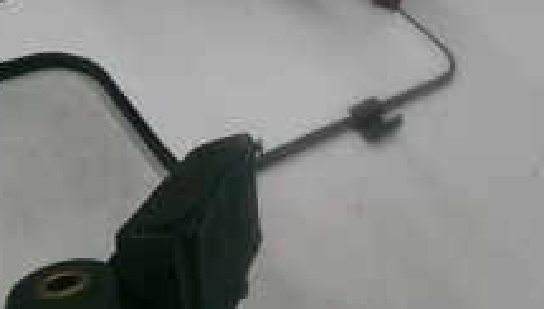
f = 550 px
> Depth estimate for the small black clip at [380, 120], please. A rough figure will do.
236 mm.
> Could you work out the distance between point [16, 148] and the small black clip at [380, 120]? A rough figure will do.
136 mm.
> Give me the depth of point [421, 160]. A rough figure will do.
230 mm.
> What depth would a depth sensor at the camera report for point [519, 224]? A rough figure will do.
216 mm.
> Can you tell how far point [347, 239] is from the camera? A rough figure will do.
200 mm.
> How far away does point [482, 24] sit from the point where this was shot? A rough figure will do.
309 mm.
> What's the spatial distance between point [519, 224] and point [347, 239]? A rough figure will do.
77 mm.
